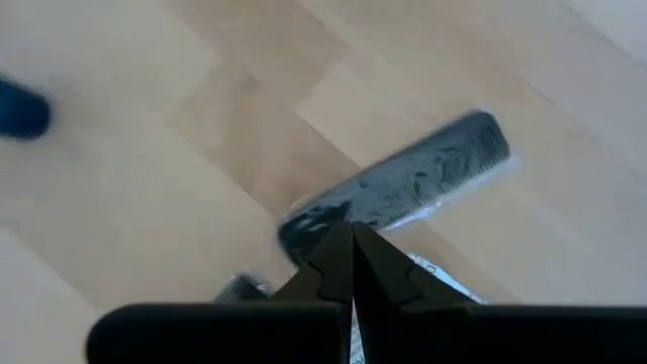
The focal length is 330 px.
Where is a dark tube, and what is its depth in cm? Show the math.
Location: (20, 110)
Edge pixels: (25, 88), (25, 140)
Size in the image = 140 − 88 = 52 px
Real size ≈ 2.5 cm
Distance from the camera = focal length × real size / size in the image = 330 × 2.5 / 52 = 15.9 cm
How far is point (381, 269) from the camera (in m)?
0.072
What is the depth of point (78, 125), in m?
0.171
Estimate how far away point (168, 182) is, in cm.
16.9
